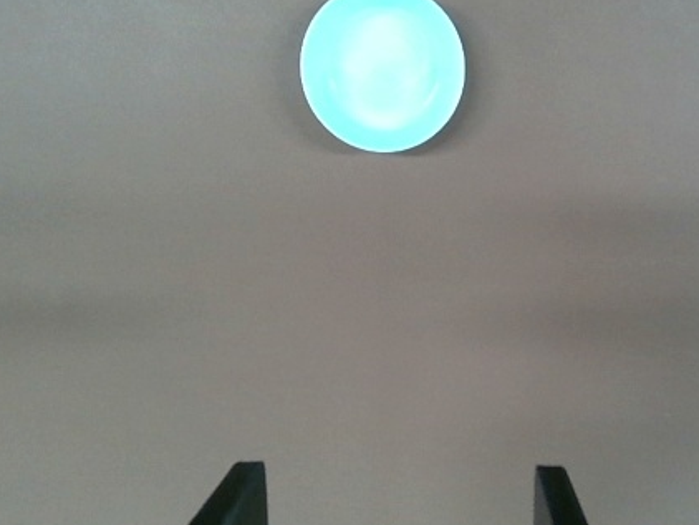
1. How far do I shift left or right to line up with the blue bowl @ (x=385, y=67)? Measure in millimeters.
Left by 34 mm.
2. Along the tool's pointing axis, how far past the tip is the blue bowl @ (x=385, y=67)? Measure in millimeters.
About 363 mm.
3. in gripper-cam coordinates, is the blue bowl @ (x=385, y=67) an up move or a down move?
Up.
